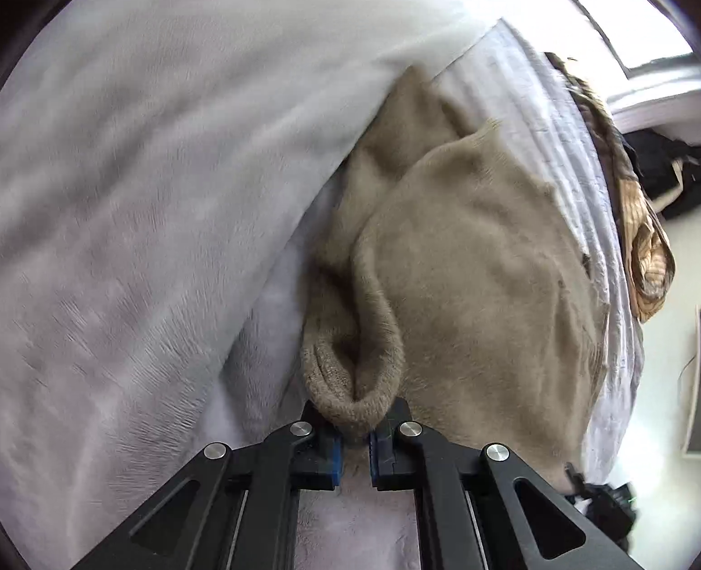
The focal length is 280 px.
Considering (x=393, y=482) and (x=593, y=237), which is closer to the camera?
(x=393, y=482)

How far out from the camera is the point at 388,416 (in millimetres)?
87

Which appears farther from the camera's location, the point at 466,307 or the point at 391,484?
the point at 466,307

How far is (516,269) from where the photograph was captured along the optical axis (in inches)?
6.77

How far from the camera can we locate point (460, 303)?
14.5cm

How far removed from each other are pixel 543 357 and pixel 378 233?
0.16 meters

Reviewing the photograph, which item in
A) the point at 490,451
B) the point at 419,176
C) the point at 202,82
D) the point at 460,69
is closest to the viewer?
the point at 490,451

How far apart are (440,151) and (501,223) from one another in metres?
0.07

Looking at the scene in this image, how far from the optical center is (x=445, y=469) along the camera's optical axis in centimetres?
5.8

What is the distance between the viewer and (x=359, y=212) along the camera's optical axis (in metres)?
0.14

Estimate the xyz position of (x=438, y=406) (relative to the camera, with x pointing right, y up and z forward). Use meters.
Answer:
(0.046, -0.063, 0.132)

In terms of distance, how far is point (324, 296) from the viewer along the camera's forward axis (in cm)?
12.3

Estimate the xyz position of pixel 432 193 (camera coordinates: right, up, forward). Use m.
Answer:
(0.048, 0.055, 0.155)

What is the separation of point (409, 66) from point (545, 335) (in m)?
0.24

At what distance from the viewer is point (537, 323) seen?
0.565ft

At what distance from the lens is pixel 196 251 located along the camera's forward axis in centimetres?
10.0

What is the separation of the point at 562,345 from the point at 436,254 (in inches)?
6.45

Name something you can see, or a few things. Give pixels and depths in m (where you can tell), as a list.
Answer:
- brown striped garment (644, 247)
- tan knitted sweater (468, 288): 0.150 m
- lilac bedspread (558, 143): 0.278 m
- white fleecy blanket (129, 197)
